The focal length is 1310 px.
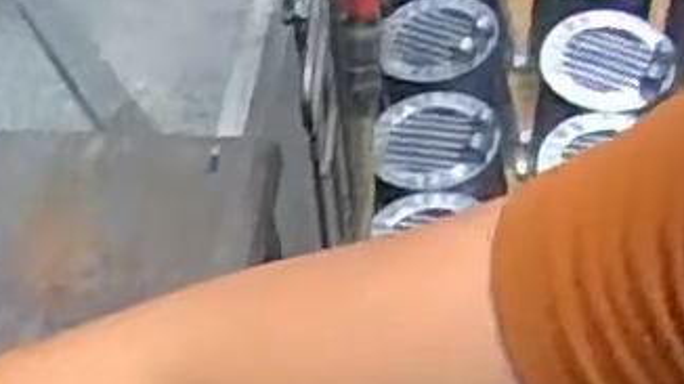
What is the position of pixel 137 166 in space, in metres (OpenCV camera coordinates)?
(-0.099, -0.012, 0.637)

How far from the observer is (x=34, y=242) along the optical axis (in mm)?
621

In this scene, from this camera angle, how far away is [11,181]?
65.3 centimetres

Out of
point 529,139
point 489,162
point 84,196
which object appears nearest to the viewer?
point 84,196

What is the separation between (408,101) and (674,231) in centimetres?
58.6

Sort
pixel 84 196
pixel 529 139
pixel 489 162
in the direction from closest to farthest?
pixel 84 196 → pixel 489 162 → pixel 529 139

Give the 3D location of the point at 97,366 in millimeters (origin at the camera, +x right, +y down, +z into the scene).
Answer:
(-66, 47, 352)

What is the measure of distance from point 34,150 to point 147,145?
0.206 feet

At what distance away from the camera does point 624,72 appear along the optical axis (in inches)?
34.10

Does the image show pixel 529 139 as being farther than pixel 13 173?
Yes

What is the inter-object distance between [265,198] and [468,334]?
1.017ft

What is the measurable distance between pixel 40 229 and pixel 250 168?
104 millimetres

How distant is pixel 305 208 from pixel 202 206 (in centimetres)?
6.2

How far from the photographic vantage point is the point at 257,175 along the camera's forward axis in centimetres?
63.3

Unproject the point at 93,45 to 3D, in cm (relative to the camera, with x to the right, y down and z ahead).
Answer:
(-15.2, -8.9, 81.1)

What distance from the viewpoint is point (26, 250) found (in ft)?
2.034

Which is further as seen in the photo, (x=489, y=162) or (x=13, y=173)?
(x=489, y=162)

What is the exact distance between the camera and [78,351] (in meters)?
0.360

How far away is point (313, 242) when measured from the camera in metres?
0.669

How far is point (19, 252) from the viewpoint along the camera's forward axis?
2.030 ft

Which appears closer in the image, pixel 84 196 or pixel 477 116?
pixel 84 196

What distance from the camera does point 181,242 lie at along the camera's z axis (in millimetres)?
609

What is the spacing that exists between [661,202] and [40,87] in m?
0.556
